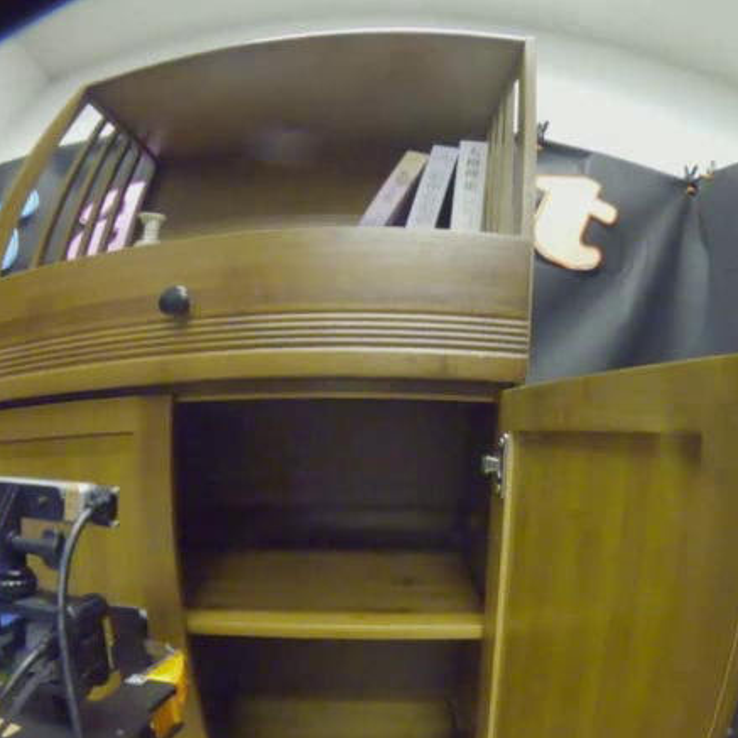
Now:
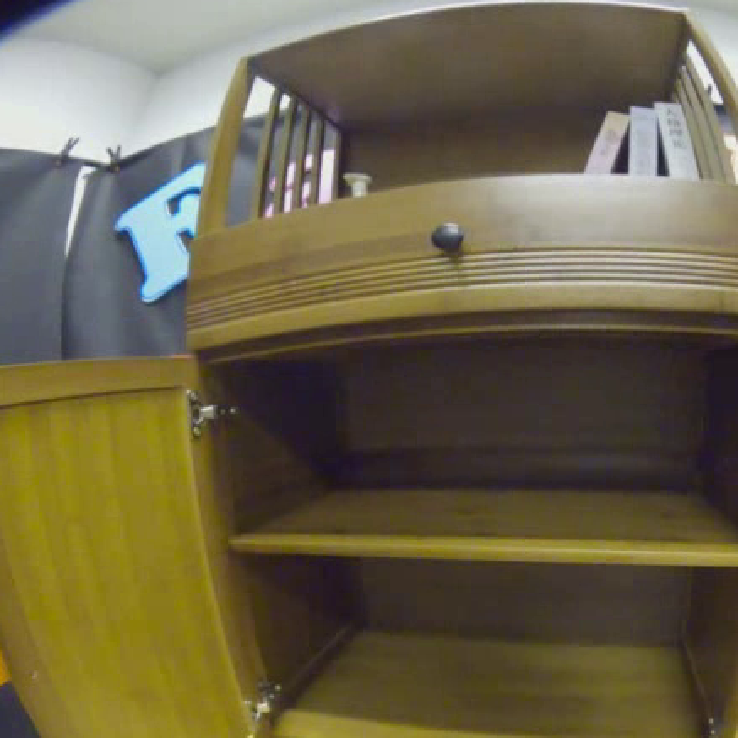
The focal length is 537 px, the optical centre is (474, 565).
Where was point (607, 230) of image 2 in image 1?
[341, 291]
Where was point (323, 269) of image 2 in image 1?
[65, 331]
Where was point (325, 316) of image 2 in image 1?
[62, 383]
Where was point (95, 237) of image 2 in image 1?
out of view
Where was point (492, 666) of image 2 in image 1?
[254, 725]
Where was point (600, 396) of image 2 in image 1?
[354, 450]
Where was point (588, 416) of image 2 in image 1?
[341, 471]
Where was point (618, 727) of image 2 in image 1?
out of view
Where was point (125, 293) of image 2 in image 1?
out of view
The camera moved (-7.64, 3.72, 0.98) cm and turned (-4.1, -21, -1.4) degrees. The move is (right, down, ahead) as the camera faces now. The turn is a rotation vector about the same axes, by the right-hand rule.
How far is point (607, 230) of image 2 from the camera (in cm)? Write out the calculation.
Match in image 1: (341, 291)
Lens distortion: too large to triangulate
Depth by eye ≈ 35.2 cm
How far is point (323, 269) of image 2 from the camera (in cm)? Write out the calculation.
Match in image 1: (65, 331)
Lens distortion: too large to triangulate
Depth by eye ≈ 40.1 cm
